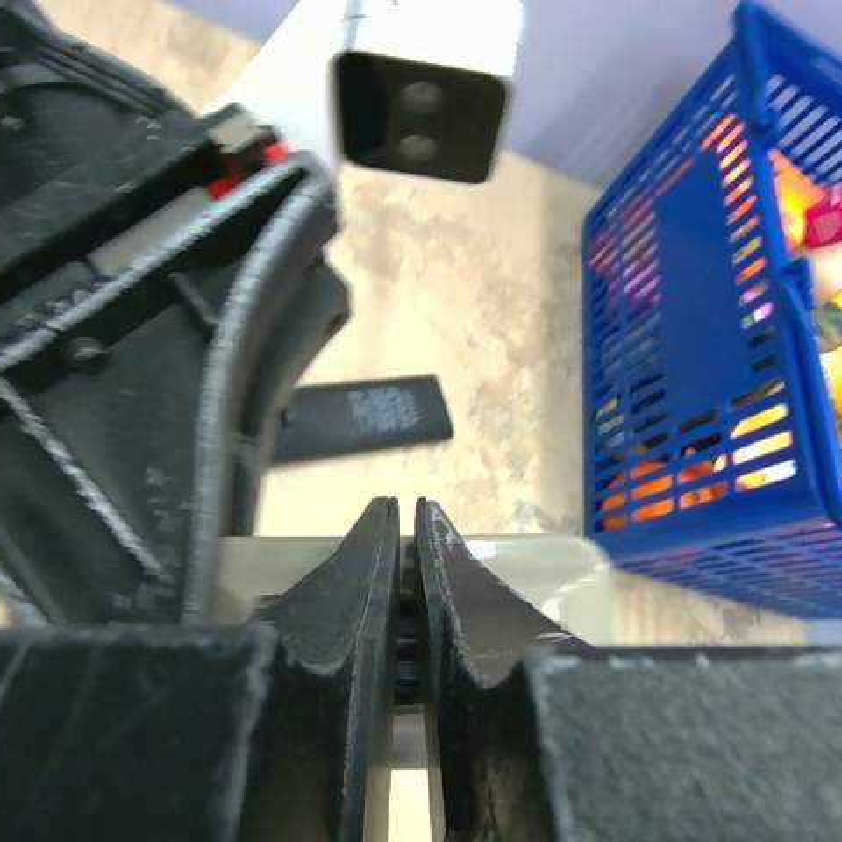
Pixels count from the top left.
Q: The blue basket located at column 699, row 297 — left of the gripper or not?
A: Nope
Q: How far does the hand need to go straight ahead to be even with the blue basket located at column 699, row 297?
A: The blue basket located at column 699, row 297: 267 mm.
